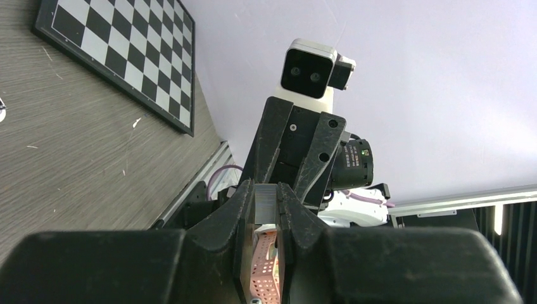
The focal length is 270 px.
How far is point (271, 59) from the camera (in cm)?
67.2
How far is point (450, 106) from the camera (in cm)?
65.9
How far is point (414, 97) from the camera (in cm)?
66.2
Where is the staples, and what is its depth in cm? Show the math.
Location: (265, 204)
Edges: (265, 183), (265, 224)
Size in the image = 224 - 183 = 41 px
Real size: about 2.2 cm
Distance = focal length * real size / size in the image = 270 * 2.2 / 41 = 14.5 cm
